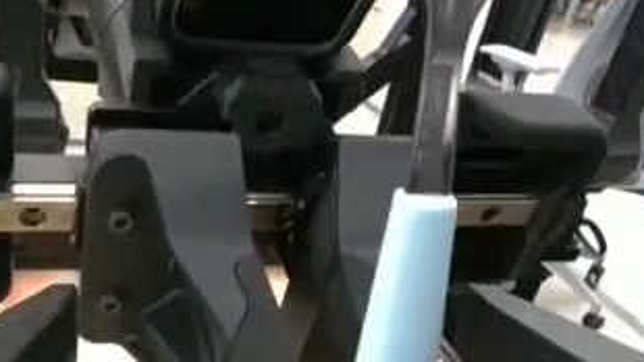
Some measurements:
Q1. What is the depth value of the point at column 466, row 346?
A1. That's 10.9 centimetres.

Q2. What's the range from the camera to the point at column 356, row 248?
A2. It's about 13.8 centimetres away.

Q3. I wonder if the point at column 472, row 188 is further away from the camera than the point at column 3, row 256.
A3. Yes

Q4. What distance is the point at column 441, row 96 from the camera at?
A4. Maybe 10.4 centimetres.

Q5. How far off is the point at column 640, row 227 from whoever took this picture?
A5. Somewhere near 333.6 centimetres.

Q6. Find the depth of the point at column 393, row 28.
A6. Close to 63.9 centimetres.

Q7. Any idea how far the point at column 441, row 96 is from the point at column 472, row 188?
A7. Best guess: 8.5 centimetres.

